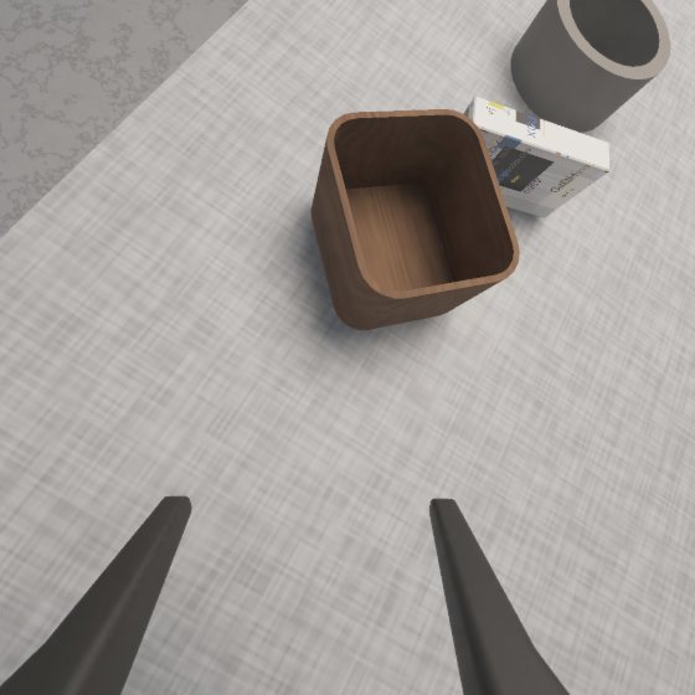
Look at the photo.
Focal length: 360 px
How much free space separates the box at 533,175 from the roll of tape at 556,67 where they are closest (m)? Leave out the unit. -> 0.065
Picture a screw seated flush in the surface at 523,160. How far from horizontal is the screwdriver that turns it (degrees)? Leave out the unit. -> 0
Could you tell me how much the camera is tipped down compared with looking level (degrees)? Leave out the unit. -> 73
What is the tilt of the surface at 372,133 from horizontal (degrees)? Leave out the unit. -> 90
